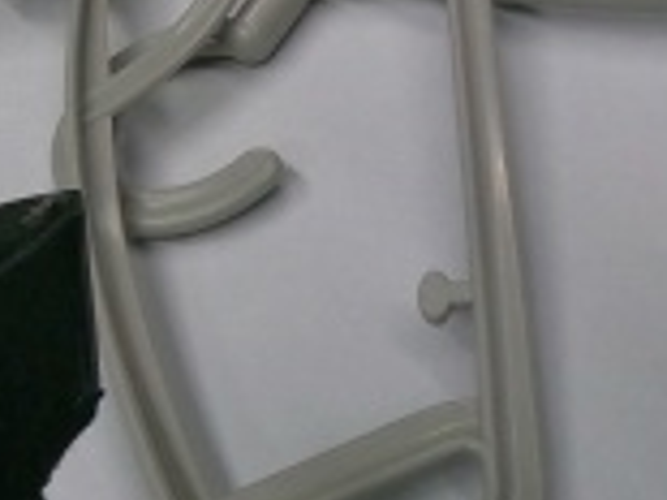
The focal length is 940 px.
Query: What's the camera depth reading for point (656,295), in inches?
Result: 7.2
Query: How far is point (509,32) from me, looking through this camera, in inches?
Result: 9.1
Query: Compute the depth of point (488,178) in camera coordinates. I need it in inches.
Result: 8.0
Query: What's the length of the vector from point (488,178) to point (281,92), in inches?
Result: 2.3
Query: please estimate depth for point (114,489)
I need it in inches.
Result: 7.2
